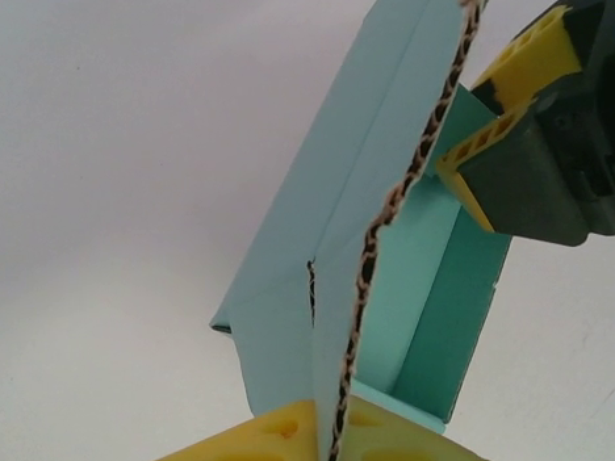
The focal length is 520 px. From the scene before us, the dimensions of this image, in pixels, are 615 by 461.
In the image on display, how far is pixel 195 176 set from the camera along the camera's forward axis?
0.336 metres

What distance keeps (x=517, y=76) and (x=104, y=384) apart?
0.264 metres

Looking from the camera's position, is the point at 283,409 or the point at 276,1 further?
the point at 276,1

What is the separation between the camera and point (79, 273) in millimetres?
303

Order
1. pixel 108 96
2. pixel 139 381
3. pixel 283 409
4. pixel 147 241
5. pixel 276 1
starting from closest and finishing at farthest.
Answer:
pixel 283 409 → pixel 139 381 → pixel 147 241 → pixel 108 96 → pixel 276 1

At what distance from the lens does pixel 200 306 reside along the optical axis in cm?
30.5

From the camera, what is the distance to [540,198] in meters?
0.192

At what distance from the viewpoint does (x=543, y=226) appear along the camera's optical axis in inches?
7.89

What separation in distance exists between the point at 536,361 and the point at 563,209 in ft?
0.541

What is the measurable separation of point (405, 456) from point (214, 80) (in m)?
0.335

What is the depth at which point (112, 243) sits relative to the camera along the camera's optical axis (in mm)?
312

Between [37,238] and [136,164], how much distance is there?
0.074 meters

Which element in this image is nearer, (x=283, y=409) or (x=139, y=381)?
(x=283, y=409)

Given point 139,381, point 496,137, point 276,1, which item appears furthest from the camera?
point 276,1

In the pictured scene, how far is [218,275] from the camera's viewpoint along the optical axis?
0.314m

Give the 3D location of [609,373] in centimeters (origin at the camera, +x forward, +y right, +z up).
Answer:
(32.2, 19.2, -9.1)

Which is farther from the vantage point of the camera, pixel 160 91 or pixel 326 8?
pixel 326 8

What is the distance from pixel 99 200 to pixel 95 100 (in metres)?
0.074

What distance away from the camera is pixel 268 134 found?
1.164 ft

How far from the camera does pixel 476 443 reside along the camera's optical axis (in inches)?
11.66

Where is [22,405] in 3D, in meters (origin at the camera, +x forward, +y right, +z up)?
(0.274, -0.151, -0.093)

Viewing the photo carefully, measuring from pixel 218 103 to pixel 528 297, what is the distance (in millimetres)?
247

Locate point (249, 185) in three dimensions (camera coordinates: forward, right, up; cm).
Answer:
(33.9, -3.8, 2.9)
